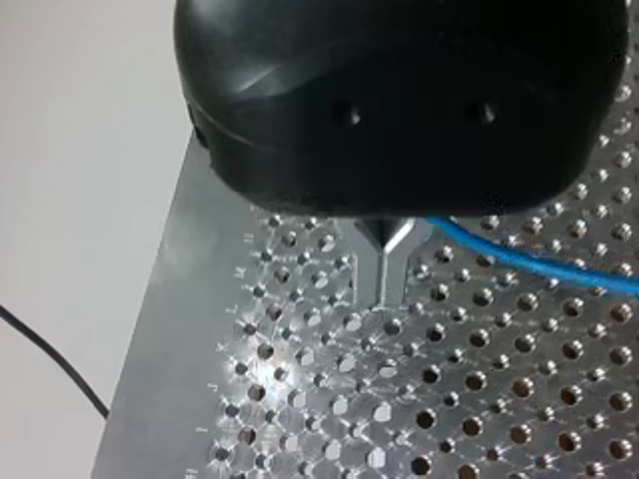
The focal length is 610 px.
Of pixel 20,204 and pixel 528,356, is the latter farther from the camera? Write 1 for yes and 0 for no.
0

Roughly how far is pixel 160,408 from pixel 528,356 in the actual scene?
0.175 m

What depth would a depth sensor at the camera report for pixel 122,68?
0.400 m

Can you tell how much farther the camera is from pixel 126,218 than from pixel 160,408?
0.058 m

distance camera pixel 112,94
0.393 m

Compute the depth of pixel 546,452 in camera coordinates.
0.253 m

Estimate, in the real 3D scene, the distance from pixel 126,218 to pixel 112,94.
0.092 m

